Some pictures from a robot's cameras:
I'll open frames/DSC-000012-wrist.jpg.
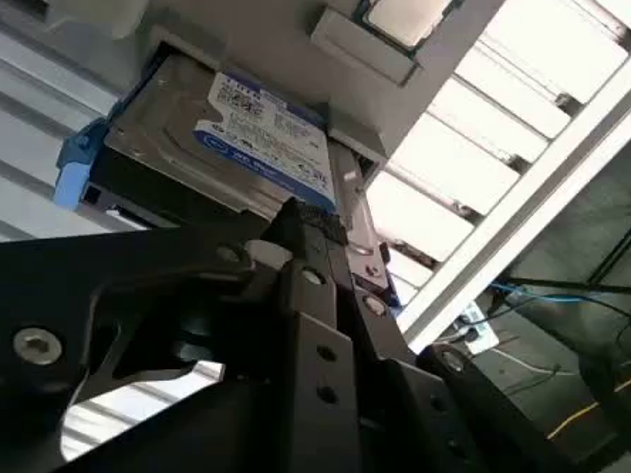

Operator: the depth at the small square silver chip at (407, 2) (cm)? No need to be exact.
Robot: Around 28 cm.
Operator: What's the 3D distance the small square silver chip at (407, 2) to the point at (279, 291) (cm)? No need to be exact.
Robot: Around 21 cm.
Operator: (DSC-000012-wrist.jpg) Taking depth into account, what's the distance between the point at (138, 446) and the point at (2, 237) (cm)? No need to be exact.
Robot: Around 33 cm.
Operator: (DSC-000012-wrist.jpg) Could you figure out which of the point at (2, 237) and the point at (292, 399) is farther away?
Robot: The point at (2, 237).
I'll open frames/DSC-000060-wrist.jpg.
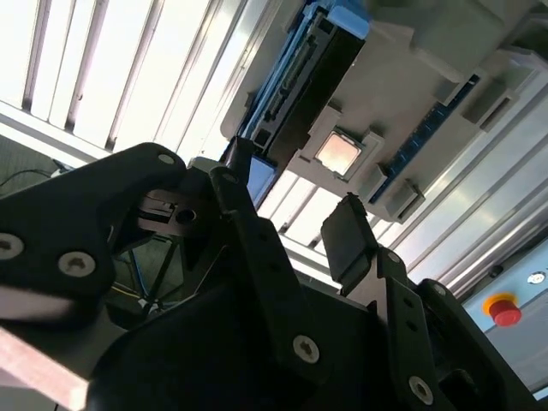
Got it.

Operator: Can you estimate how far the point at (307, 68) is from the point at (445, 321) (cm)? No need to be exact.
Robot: Around 11 cm.
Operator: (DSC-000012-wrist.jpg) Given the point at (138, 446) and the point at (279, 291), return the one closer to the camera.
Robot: The point at (138, 446).
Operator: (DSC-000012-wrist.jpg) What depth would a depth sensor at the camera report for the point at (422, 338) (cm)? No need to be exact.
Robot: Around 40 cm.
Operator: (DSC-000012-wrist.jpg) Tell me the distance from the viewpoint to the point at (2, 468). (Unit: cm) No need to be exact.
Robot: Around 6 cm.
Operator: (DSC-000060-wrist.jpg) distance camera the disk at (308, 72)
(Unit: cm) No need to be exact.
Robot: Around 15 cm.
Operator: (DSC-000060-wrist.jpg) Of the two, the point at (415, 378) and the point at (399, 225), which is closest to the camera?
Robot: The point at (415, 378).
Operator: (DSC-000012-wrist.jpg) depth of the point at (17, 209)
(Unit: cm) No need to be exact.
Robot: Around 34 cm.
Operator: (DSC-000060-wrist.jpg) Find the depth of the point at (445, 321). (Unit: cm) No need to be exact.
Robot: Around 10 cm.
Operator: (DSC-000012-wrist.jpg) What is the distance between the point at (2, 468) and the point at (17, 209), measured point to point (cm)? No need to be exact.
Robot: Around 32 cm.
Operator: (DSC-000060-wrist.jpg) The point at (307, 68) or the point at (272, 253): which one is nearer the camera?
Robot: The point at (272, 253).
